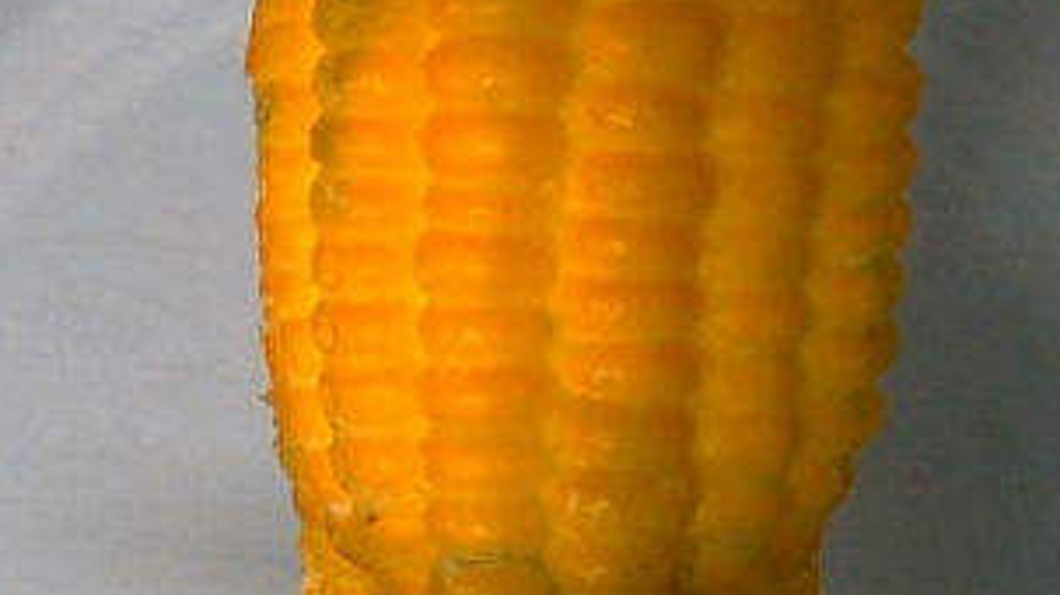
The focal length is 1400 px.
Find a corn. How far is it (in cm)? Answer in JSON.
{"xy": [589, 78], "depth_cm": 8.5}
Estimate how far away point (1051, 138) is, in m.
0.16
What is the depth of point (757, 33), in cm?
8.6
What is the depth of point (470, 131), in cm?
8.5
